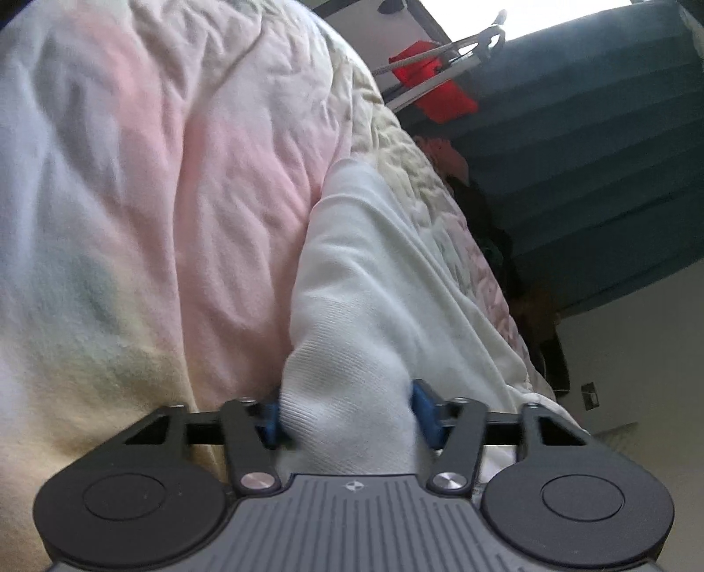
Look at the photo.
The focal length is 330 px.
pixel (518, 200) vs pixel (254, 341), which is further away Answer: Pixel (518, 200).
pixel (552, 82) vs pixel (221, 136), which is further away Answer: Pixel (552, 82).
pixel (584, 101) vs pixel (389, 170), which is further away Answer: Pixel (584, 101).
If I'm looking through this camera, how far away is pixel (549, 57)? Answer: 1026 mm.
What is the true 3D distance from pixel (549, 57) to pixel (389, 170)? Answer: 1410 mm.
